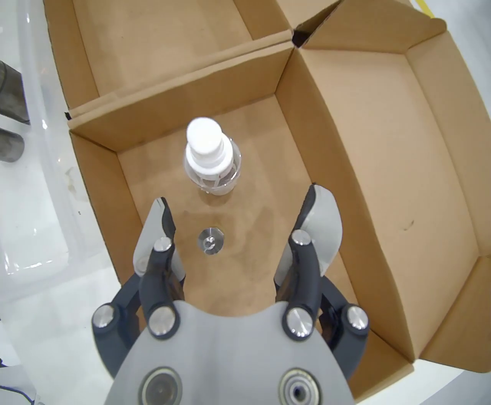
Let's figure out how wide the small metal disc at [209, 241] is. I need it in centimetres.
2.9
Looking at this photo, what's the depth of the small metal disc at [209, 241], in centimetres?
21.0
